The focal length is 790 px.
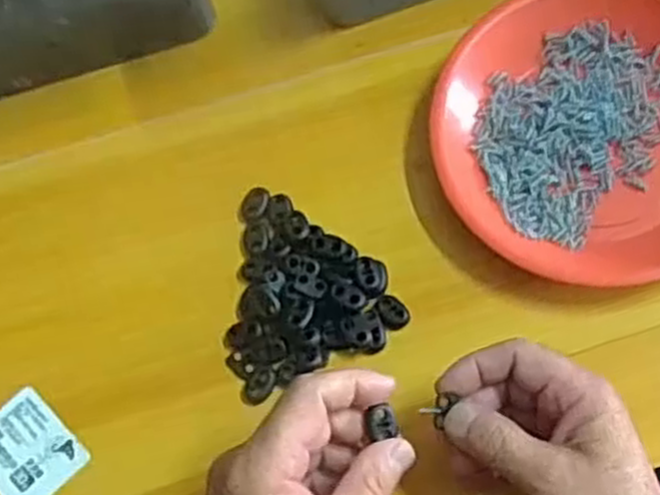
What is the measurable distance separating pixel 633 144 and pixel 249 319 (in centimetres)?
24.9

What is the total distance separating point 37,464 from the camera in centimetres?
47.2

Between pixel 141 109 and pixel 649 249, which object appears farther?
pixel 141 109

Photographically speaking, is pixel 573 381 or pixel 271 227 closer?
pixel 573 381

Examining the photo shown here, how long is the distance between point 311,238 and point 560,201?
0.483ft

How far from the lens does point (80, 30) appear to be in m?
0.535

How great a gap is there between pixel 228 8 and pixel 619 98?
0.260 meters

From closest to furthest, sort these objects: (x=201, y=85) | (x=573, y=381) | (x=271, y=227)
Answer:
(x=573, y=381) < (x=271, y=227) < (x=201, y=85)

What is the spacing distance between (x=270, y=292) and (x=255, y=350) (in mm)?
34

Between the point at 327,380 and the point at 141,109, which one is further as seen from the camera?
the point at 141,109

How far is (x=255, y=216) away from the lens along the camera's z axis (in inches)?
19.52

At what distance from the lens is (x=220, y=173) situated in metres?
0.544

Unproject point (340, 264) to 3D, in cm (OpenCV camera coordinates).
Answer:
(0.8, 1.0, 46.7)

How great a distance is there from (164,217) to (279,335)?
0.430ft

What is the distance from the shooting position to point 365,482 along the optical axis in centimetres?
35.1

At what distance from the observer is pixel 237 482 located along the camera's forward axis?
33.5 centimetres

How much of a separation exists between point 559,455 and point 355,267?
0.171m

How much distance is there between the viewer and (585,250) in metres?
0.441

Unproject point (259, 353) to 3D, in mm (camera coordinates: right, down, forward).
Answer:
(-37, 61, 464)

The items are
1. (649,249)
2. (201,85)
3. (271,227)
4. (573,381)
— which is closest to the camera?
(573,381)

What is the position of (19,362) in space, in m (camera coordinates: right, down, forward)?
(-0.180, 0.071, 0.514)

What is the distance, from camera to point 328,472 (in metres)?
0.398

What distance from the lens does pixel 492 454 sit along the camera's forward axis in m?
0.353
